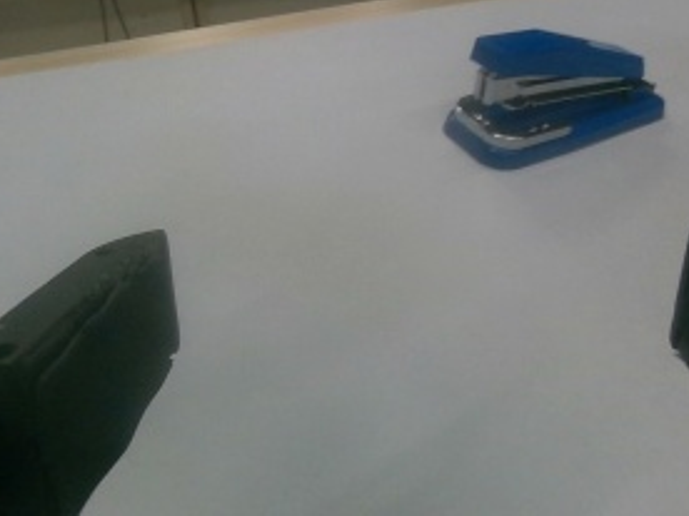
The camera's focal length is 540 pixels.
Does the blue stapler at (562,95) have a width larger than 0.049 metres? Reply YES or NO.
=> YES
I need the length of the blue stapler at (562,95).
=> About 0.114 metres
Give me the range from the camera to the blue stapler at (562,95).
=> About 0.295 metres
